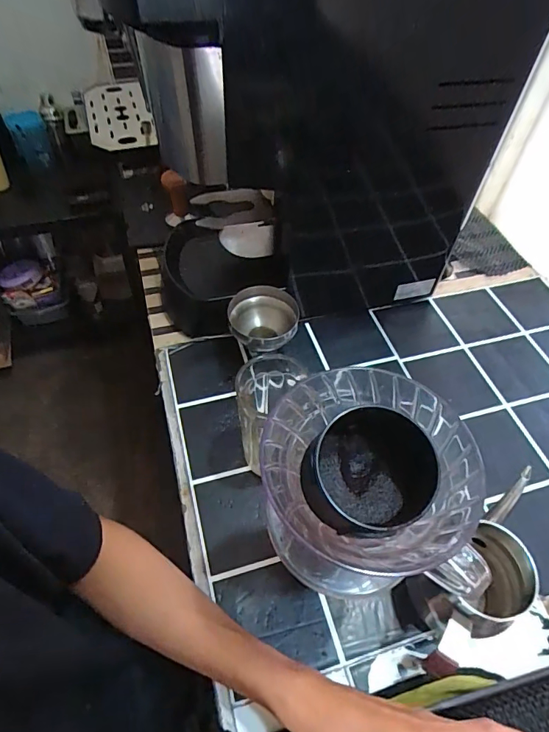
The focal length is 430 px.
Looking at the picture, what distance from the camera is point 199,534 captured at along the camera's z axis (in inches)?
17.55

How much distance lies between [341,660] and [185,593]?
0.509 feet

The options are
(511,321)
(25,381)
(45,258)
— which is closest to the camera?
(511,321)

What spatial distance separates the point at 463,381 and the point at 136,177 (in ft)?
2.136

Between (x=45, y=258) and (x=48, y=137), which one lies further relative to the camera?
(x=45, y=258)

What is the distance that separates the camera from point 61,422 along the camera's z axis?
1.607 metres

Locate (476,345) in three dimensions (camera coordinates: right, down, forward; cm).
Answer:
(27.7, -2.8, 59.5)

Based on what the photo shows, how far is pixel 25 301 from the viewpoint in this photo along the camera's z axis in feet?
4.723

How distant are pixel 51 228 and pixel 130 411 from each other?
71.8 cm

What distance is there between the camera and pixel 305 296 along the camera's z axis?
0.695m

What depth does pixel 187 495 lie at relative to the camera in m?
0.465

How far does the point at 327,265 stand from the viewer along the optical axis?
2.184ft

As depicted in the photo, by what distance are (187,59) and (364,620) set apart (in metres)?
0.505

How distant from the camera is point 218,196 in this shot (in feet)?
1.828

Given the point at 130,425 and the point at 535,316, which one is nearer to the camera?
the point at 535,316

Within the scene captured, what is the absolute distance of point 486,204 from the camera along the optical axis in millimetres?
1964

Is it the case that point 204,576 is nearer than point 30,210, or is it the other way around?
point 204,576

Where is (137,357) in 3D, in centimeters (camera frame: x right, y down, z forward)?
(-51.8, -3.2, 163.9)

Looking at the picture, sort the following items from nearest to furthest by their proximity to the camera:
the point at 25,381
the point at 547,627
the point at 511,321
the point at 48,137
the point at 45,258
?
the point at 547,627
the point at 511,321
the point at 48,137
the point at 45,258
the point at 25,381

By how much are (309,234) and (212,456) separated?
333 mm

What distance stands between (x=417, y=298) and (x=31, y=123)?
117.2cm

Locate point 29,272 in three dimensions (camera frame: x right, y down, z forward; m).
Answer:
(-0.780, -0.298, 1.380)

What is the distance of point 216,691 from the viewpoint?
1.207ft
